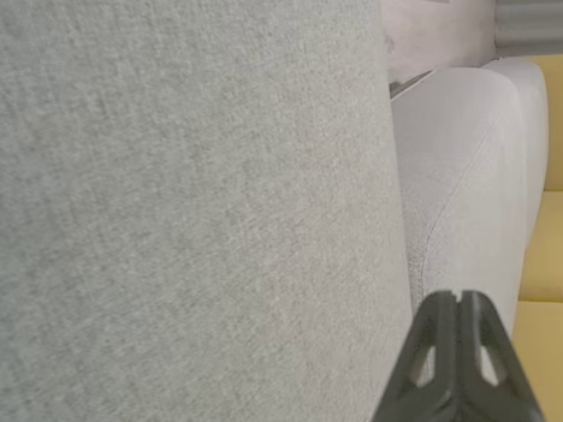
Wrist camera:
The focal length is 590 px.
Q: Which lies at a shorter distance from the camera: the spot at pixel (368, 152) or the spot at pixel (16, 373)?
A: Looks like the spot at pixel (16, 373).
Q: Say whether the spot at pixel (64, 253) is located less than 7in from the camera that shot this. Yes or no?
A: yes
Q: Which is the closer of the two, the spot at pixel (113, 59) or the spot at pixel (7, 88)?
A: The spot at pixel (7, 88), it seems.
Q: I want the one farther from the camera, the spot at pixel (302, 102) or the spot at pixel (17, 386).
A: The spot at pixel (302, 102) is more distant.
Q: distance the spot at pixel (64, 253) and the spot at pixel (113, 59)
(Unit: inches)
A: Looks like 1.8in.
